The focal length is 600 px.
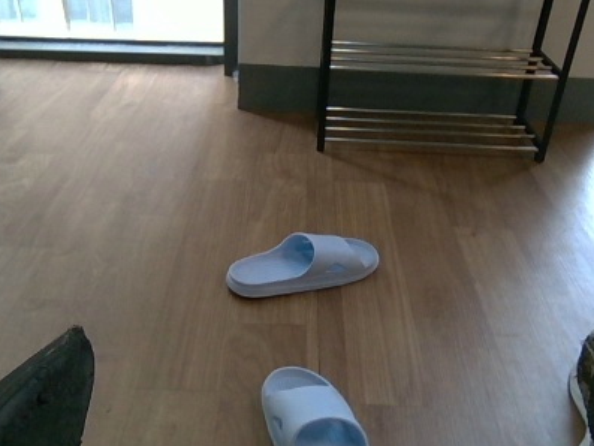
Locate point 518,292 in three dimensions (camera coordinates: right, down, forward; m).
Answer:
(0.333, 0.104, 0.909)

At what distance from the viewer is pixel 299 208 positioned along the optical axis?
3.592 feet

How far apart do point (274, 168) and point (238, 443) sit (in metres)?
0.666

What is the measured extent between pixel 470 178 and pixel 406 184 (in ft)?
0.458

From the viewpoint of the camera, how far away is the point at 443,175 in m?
1.232

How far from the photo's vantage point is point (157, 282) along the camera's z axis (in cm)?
89.9

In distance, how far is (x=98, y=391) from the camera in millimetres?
718

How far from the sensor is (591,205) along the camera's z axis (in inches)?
44.61

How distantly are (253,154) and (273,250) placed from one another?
1.443 ft

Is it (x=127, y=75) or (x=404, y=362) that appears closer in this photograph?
(x=404, y=362)

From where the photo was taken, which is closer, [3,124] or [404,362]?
[404,362]

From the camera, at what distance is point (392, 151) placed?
1316 millimetres

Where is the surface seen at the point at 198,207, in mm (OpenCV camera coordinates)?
(-180, -29, 1084)

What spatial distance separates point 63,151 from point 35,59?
698 millimetres

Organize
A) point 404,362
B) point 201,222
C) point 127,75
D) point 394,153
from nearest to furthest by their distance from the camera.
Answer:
point 404,362, point 201,222, point 394,153, point 127,75

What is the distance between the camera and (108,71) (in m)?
1.717

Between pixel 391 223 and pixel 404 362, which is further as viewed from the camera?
pixel 391 223

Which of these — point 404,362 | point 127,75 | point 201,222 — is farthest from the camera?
point 127,75

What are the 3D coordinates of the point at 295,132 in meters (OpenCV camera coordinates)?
(-0.004, -0.210, 1.388)

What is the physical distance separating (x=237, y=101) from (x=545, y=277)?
904 millimetres

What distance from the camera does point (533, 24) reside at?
1318 mm

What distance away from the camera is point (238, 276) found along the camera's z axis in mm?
855

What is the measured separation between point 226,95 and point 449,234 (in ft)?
2.583
